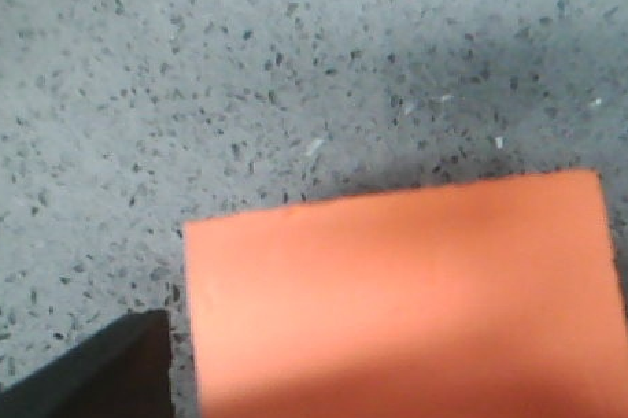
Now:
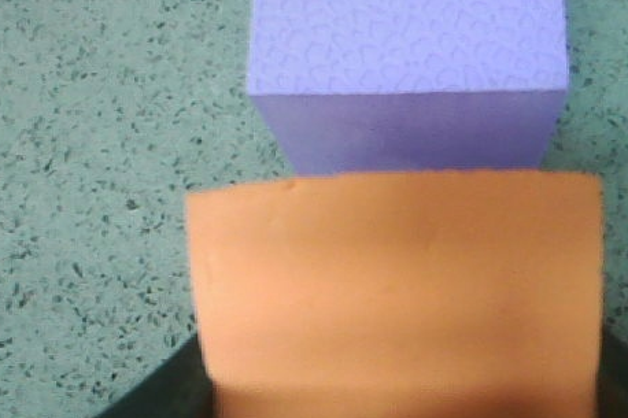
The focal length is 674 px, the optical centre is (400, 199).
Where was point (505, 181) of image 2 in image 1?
moved
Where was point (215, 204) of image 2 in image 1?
moved
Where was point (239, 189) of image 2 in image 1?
moved
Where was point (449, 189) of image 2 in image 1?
moved
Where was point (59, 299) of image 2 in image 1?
out of view
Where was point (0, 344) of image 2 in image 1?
out of view
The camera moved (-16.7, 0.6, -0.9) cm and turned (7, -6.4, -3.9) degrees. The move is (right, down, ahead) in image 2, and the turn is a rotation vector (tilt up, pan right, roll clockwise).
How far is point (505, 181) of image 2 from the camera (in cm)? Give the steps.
In image 1: it moved, so can't triangulate
Depth by eye ≈ 9.6 cm
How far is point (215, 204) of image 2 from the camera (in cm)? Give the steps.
In image 1: it moved, so can't triangulate
Depth by eye ≈ 9.4 cm
